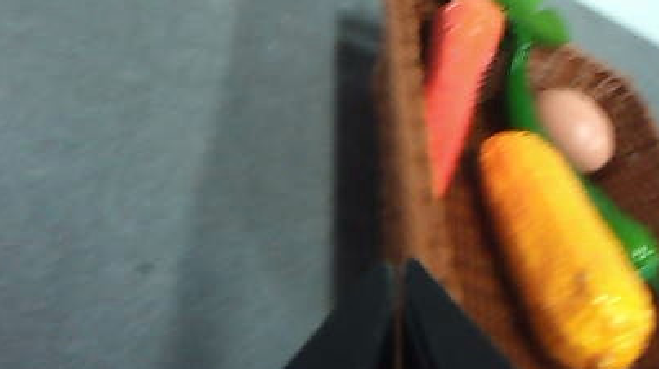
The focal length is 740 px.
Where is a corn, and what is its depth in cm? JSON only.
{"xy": [584, 296], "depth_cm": 29.5}
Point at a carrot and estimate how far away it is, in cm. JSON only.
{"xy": [471, 20], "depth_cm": 40.5}
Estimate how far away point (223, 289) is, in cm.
27.1
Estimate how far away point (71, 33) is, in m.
0.329
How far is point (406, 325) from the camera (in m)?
0.110
